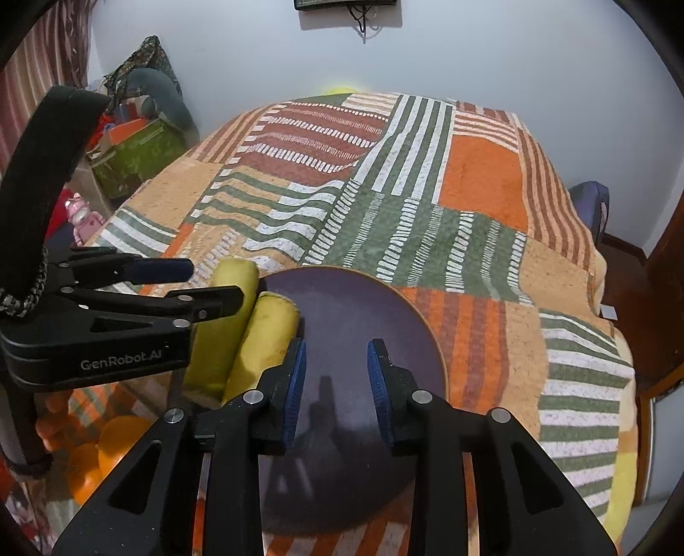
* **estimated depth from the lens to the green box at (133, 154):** 0.924m
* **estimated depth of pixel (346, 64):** 0.828m
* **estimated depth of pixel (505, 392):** 0.140m
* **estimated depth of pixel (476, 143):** 0.320m
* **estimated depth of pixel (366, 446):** 0.134m
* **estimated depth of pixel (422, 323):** 0.163m
